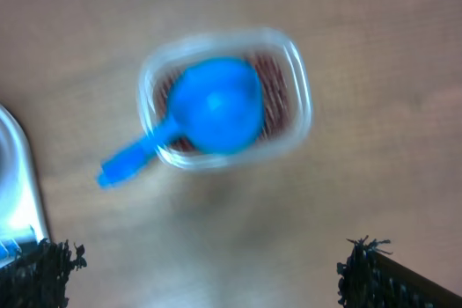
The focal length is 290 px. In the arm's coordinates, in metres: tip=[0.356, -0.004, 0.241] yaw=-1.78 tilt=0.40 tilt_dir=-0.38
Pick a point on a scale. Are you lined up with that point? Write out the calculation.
Scale: at (3, 231)
Where the gripper would land: (196, 177)
Gap right in the image: about -0.213 m
Gap up in the image: about -0.059 m
Image right, in the arm's axes = (cos(yaw), sin(yaw)) = (cos(-1.78), sin(-1.78)) = (-0.208, -0.978)
Image up, in the arm's axes = (-sin(yaw), cos(yaw)) = (0.978, -0.208)
Move = gap right * image right + gap up * image up = -0.213 * (-0.208, -0.978) + (-0.059) * (0.978, -0.208) = (-0.013, 0.221) m
Target = tip + move = (0.356, -0.004) + (-0.013, 0.221) = (0.343, 0.217) m
Distance to move = sqrt((-0.013)^2 + 0.221^2) = 0.221 m
Lined up (within 0.02 m)? 0.221 >= 0.02, so no
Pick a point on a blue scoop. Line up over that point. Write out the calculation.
Blue scoop: at (217, 131)
Where the gripper would land: (196, 177)
Gap right in the image: about 0.016 m
Gap up in the image: about 0.050 m
Image right, in the arm's axes = (cos(yaw), sin(yaw)) = (cos(-1.78), sin(-1.78)) = (-0.208, -0.978)
Image up, in the arm's axes = (-sin(yaw), cos(yaw)) = (0.978, -0.208)
Move = gap right * image right + gap up * image up = 0.016 * (-0.208, -0.978) + 0.050 * (0.978, -0.208) = (0.046, -0.026) m
Target = tip + move = (0.356, -0.004) + (0.046, -0.026) = (0.402, -0.030) m
Distance to move = sqrt(0.046^2 + (-0.026)^2) = 0.053 m
Already lined up (within 0.02 m)? 0.053 >= 0.02, so no
